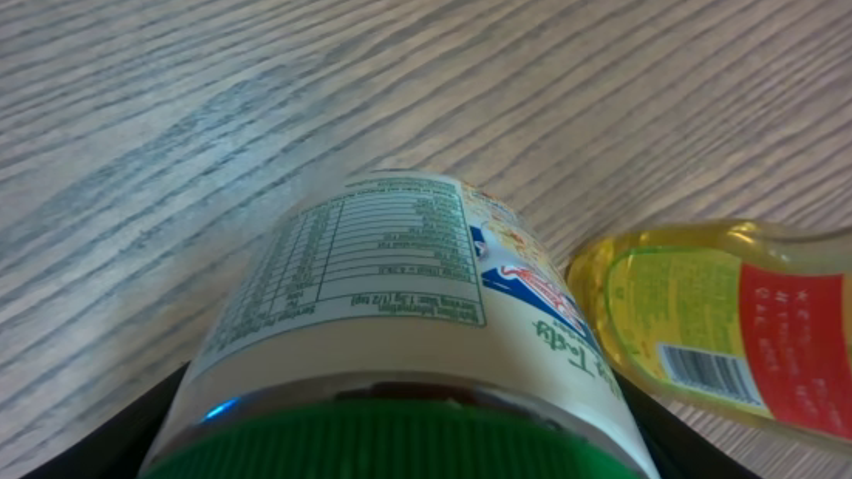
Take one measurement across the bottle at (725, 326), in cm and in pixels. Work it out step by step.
Real size: about 5.8 cm
Edges: (724, 414), (728, 221)
Size in pixels = sqrt((728 - 724)^2 + (414 - 221)^2) = 193 px
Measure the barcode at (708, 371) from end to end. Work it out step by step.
Real size: about 2.9 cm
Edges: (662, 359), (753, 383)
Size in pixels = sqrt((753 - 662)^2 + (383 - 359)^2) = 94 px
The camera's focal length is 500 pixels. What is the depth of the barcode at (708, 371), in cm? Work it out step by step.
Depth = focal length * real size / size in pixels = 500 * 2.9 / 94 = 15.4 cm
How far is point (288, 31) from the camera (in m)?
0.183
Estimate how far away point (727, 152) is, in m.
0.240
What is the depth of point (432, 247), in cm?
7.7
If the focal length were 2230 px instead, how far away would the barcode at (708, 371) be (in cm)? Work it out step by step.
Depth = focal length * real size / size in pixels = 2230 * 2.9 / 94 = 68.8 cm
